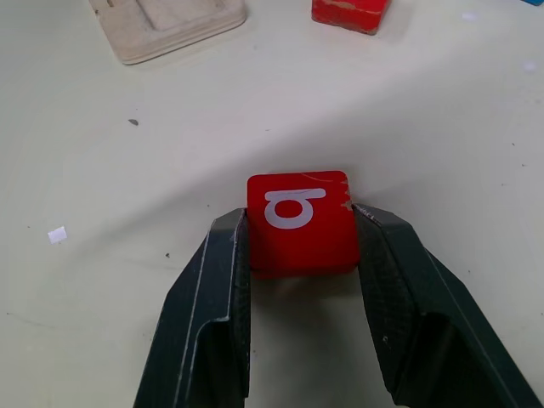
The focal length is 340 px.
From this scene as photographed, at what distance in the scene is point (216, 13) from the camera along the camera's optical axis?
15.0cm

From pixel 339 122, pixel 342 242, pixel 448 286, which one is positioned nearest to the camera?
pixel 448 286

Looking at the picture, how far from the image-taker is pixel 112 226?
11.3cm

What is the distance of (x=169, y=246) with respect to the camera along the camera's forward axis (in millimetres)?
110

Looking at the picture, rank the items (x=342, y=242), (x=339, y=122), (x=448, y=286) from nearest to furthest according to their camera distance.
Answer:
(x=448, y=286)
(x=342, y=242)
(x=339, y=122)

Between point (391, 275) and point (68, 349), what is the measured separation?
0.302 feet

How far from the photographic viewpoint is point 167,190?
11.9 centimetres

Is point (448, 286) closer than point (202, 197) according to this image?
Yes

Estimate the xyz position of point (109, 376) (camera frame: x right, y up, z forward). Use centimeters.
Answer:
(-4.4, -4.8, 9.3)

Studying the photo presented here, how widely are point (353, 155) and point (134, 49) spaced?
0.103 m

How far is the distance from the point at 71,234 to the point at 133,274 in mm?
28

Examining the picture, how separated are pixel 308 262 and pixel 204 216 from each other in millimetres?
42

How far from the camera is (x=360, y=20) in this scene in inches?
5.67

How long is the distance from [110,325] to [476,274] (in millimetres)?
112

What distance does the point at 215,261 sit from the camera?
0.230ft

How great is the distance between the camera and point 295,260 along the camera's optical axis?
0.296 feet

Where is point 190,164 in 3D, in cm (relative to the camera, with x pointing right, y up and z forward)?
(-2.8, 1.4, 12.4)

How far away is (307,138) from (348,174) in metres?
0.021

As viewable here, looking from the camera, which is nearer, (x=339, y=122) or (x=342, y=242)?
(x=342, y=242)

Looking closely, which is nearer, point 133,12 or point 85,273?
point 85,273

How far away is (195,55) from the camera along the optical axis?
0.153 metres

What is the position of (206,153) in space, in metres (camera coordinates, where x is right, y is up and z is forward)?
(-0.023, 0.019, 0.126)

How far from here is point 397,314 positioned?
0.066 metres
